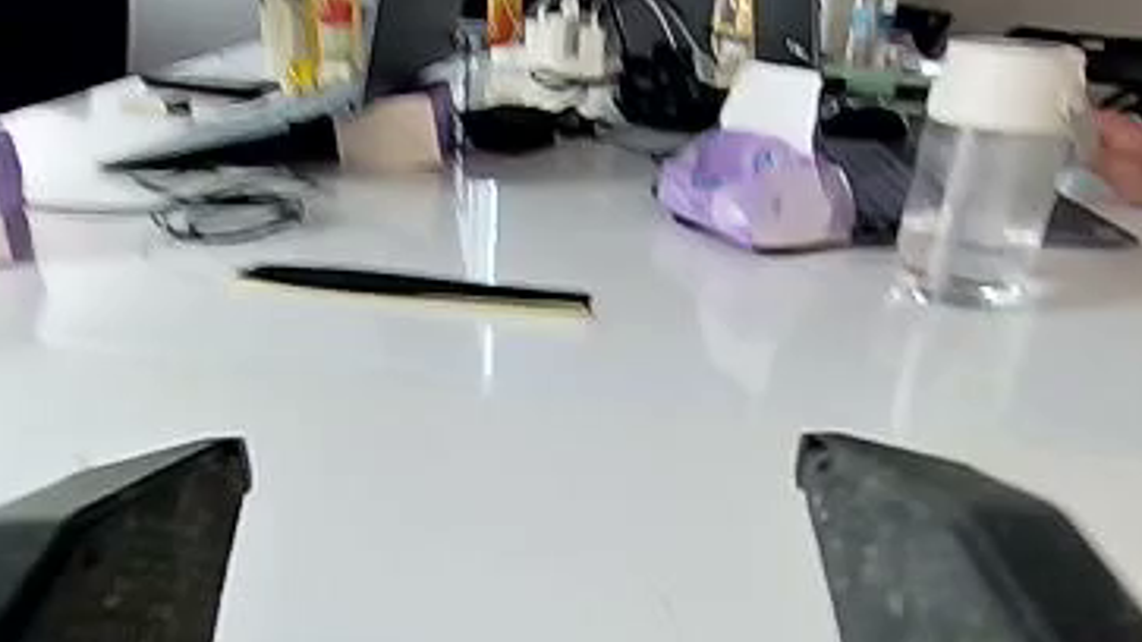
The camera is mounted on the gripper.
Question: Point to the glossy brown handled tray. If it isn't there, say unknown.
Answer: unknown

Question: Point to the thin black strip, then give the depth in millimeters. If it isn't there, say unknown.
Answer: <413, 291>, 577 mm

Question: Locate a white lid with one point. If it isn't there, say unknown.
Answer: <1008, 86>

